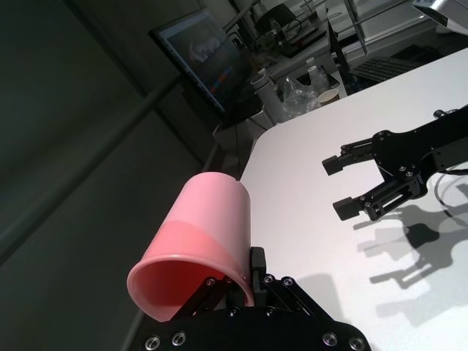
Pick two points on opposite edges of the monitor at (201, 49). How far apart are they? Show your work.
Real span: about 37.3 cm
Edges: (177, 20), (238, 93)
Span in pixels = sqrt((238 - 177)^2 + (93 - 20)^2) = 95 px
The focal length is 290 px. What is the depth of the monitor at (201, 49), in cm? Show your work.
Distance = focal length * real span / span in pixels = 290 * 37.3 / 95 = 113.9 cm
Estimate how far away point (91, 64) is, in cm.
115.3
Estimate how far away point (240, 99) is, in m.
1.471
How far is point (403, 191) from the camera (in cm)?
24.4
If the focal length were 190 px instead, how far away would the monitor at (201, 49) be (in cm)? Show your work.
Distance = focal length * real span / span in pixels = 190 * 37.3 / 95 = 74.6 cm
